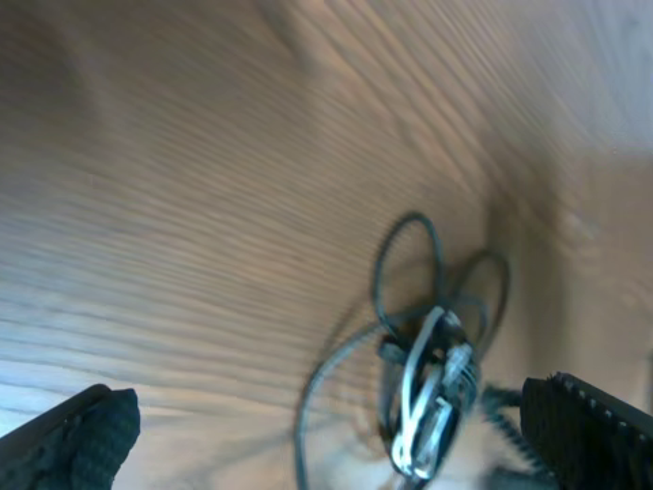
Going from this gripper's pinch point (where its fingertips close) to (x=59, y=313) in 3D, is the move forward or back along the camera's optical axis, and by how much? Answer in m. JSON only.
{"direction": "forward", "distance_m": 0.076}

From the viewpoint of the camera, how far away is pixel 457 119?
0.31m

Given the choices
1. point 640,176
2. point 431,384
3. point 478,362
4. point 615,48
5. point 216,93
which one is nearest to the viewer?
point 216,93

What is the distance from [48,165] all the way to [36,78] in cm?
3.0

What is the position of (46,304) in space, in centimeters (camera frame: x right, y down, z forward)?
(-10.7, 2.3, 16.8)

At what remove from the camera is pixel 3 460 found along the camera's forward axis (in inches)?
2.53

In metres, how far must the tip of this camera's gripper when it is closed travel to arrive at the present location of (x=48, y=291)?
0.13

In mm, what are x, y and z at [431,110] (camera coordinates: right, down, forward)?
(70, -89, 295)

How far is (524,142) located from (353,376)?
25.1 cm

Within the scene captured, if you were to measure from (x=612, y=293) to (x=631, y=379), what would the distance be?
11.73 inches

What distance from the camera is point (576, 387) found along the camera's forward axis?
0.263ft

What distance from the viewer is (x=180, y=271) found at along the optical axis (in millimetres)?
201

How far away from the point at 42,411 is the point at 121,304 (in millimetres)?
50

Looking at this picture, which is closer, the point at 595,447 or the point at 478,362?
the point at 595,447

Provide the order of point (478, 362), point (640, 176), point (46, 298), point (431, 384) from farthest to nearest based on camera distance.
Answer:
point (640, 176), point (478, 362), point (431, 384), point (46, 298)

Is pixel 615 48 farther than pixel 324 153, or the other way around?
pixel 615 48

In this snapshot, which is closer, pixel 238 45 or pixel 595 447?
pixel 595 447

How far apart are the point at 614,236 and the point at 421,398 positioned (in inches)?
17.06

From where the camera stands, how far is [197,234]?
0.20 metres

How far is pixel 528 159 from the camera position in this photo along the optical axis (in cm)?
39.5

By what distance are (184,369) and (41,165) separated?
109mm

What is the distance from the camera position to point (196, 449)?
0.737 feet

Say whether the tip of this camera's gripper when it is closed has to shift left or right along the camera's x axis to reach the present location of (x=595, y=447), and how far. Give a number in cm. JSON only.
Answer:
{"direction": "right", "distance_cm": 4.4}

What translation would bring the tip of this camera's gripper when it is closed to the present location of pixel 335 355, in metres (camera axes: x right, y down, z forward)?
(0.006, 0.036, 0.184)

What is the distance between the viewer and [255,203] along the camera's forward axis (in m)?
0.22

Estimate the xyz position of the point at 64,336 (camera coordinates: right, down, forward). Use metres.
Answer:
(-0.104, 0.037, 0.175)

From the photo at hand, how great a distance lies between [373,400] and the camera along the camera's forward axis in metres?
0.31
